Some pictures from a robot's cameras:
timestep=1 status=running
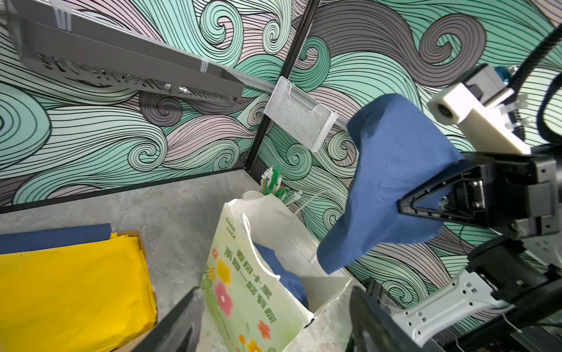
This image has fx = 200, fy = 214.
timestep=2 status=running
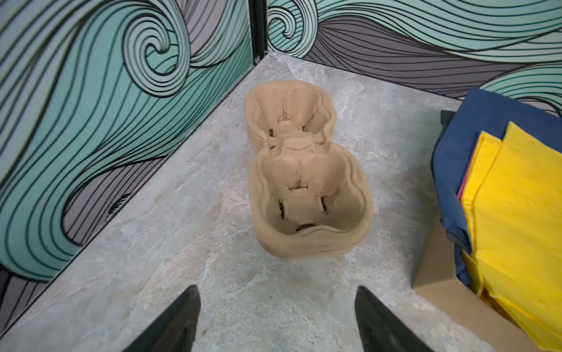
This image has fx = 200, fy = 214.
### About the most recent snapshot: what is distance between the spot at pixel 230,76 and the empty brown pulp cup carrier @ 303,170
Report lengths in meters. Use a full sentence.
The actual distance between the spot at pixel 230,76 and the empty brown pulp cup carrier @ 303,170 is close to 0.332 meters.

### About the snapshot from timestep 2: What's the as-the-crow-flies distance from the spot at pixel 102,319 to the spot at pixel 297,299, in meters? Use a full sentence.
The 3D distance between the spot at pixel 102,319 and the spot at pixel 297,299 comes to 0.180 meters.

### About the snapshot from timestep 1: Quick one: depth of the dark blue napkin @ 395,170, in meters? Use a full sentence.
The photo places the dark blue napkin @ 395,170 at a depth of 0.208 meters.

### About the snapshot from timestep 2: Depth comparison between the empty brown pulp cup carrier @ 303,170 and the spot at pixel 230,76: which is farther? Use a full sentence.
As for the empty brown pulp cup carrier @ 303,170 and the spot at pixel 230,76, the farther away is the spot at pixel 230,76.

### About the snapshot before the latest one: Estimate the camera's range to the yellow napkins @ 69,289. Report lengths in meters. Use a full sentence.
Judging by eye, the yellow napkins @ 69,289 are 0.336 meters from the camera.

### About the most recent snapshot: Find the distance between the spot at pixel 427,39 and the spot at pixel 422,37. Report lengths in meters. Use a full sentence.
In the real scene, the spot at pixel 427,39 and the spot at pixel 422,37 are separated by 0.008 meters, point to point.

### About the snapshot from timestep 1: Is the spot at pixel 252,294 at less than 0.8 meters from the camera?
yes

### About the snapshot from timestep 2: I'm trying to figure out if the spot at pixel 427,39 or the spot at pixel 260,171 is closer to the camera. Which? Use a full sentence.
Of the spot at pixel 427,39 and the spot at pixel 260,171, the camera is closer to the spot at pixel 260,171.

